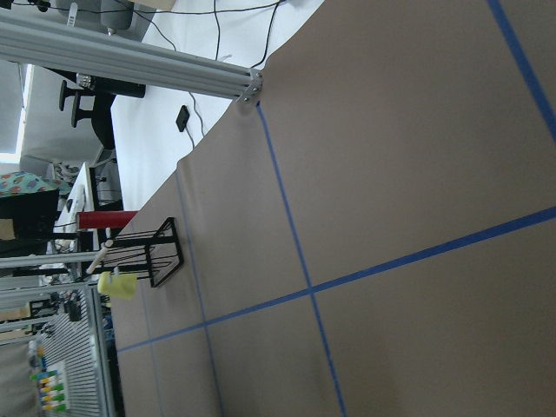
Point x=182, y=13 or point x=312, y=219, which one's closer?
point x=312, y=219
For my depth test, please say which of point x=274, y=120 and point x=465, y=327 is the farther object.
point x=274, y=120
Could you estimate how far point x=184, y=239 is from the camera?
101.1 centimeters
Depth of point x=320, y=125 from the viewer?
61.2 centimeters
